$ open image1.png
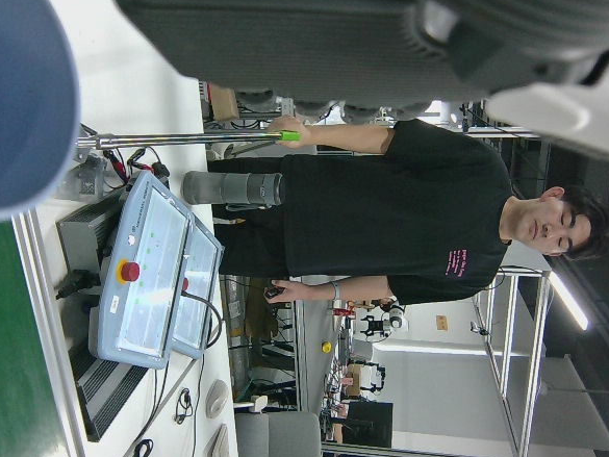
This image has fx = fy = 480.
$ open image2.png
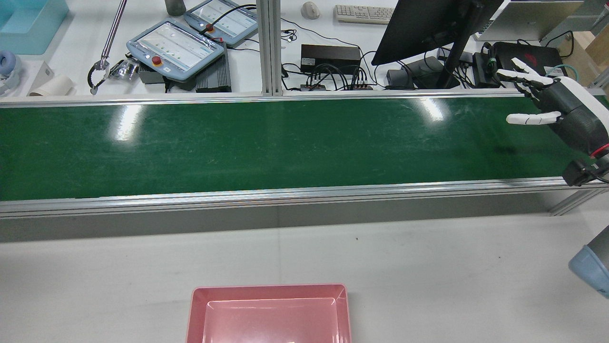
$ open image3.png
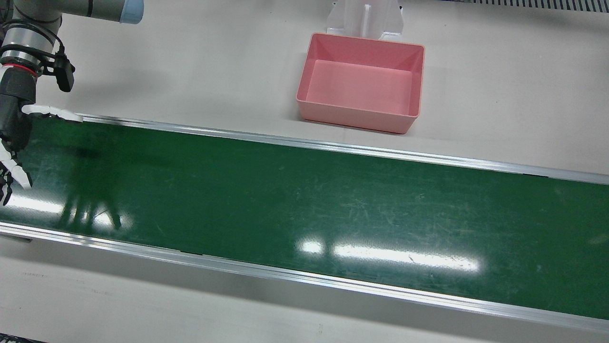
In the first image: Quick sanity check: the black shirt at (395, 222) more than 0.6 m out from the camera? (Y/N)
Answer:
Y.
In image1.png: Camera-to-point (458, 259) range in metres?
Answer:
1.247 m.
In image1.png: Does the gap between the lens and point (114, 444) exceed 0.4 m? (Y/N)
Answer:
Y.
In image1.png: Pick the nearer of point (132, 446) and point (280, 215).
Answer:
Point (132, 446).
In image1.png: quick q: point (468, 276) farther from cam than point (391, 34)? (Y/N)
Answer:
Y.
